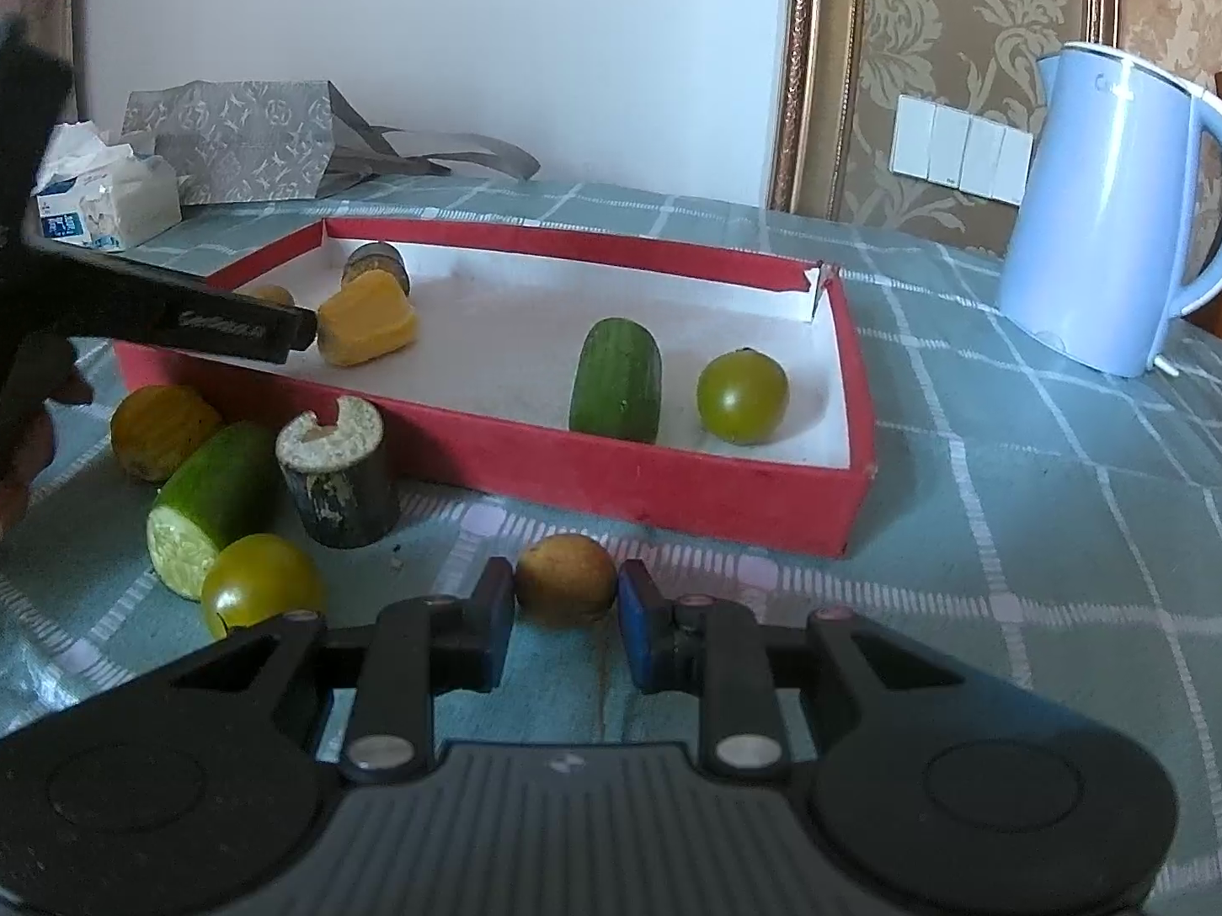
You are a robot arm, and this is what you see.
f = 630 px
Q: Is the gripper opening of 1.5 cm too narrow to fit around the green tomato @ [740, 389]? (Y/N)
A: Y
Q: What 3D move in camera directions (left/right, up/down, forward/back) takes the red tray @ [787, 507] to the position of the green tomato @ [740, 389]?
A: 0.3 cm to the left; 3.6 cm up; 4.0 cm forward
